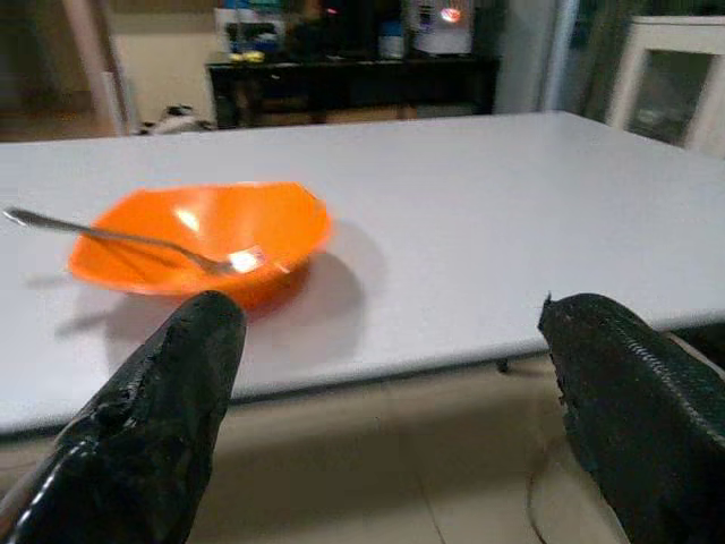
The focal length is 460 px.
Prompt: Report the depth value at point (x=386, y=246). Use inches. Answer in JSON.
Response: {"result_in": 17}

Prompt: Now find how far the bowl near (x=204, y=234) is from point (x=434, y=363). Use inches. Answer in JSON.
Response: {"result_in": 9}

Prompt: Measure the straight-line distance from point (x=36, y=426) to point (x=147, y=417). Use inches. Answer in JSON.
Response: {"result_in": 10}

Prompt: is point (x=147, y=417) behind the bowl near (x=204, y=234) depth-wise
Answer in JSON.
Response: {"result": false}

